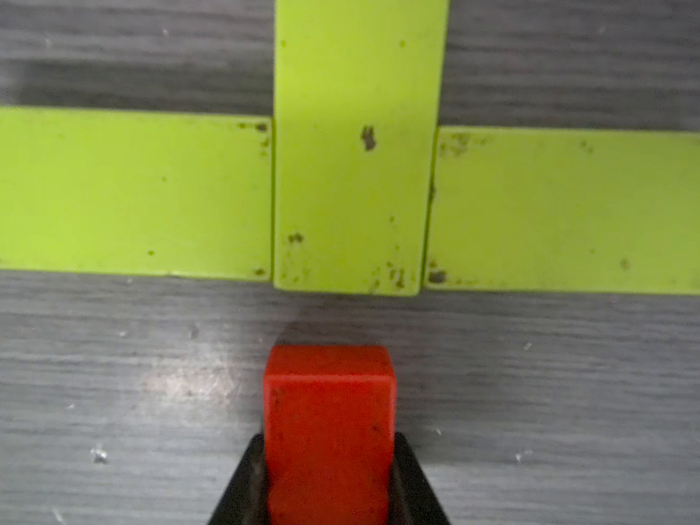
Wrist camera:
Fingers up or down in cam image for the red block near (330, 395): Up
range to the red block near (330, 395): 8 centimeters
